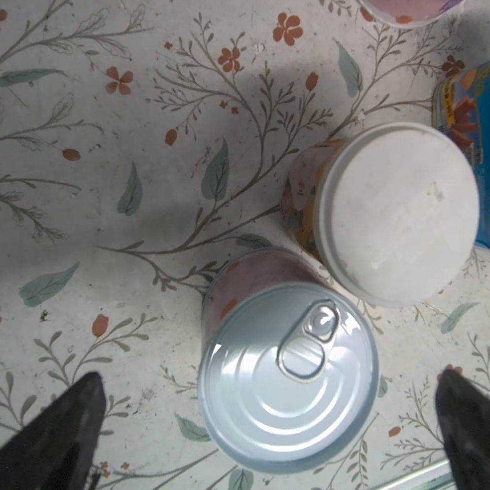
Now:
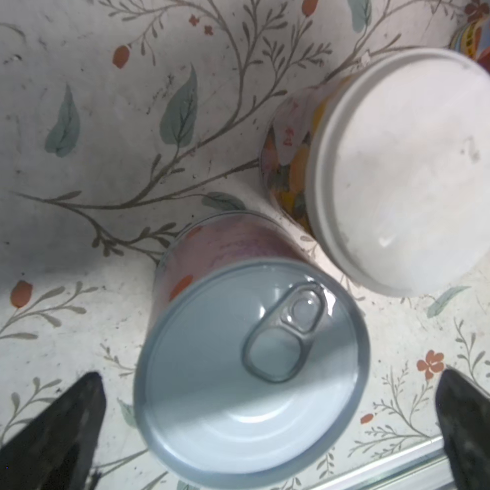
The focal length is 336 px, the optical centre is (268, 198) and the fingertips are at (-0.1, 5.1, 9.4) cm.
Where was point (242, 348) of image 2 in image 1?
[275, 353]
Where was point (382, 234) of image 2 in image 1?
[372, 259]
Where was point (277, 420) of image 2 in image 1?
[309, 414]
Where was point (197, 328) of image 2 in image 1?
[240, 340]
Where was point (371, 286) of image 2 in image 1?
[371, 300]
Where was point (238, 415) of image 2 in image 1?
[277, 409]
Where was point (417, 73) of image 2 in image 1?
[386, 141]
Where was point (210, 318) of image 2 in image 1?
[250, 332]
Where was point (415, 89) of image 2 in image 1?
[386, 153]
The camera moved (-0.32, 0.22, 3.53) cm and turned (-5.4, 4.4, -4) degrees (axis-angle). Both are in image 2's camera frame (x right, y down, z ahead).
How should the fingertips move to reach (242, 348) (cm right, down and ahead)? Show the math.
In image 1: (275, 353)
Lens distortion: small, but non-square pixels can throw off triangulation
Depth by eye ≈ 10.2 cm
Right of the camera ≈ -0.8 cm
Down from the camera ≈ 4.3 cm
Offset = (right, down, depth) − fingertips = (-0.8, 4.3, 10.2) − (-0.1, 5.1, 9.4) = (-0.7, -0.8, 0.8) cm
Would closing now pinch that exact spot? maybe
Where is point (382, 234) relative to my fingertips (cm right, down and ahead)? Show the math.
In image 1: (372, 259)
Lens distortion: small
Corrected for the turn = (372, 259) rotated by (5.4, -4.4, 4) degrees = (340, 232)
Parallax in x = 340 − 382 = -42 px
Pixels from centre = 340 − 268 = 72 px
Depth = (focal length × move right − pixels from centre × move ahead) / parallax = (336 × (-0.32) − 72 × 3.53) / (-42) = (-107.52 − 254.16) / (-42) = -361.68 / (-42) = 8.6 cm
Right of the camera = (x − centre x) × depth / focal length = (382 − 268) × 8.6 / 336 = 2.9 cm
Down from the camera = (y − centre y) × depth / focal length = (234 − 198) × 8.6 / 336 = 0.9 cm
Offset = (right, down, depth) − fingertips = (2.9, 0.9, 8.6) − (-0.1, 5.1, 9.4) = (3.0, -4.2, -0.8) cm
Would closing now pinch that exact spot? no
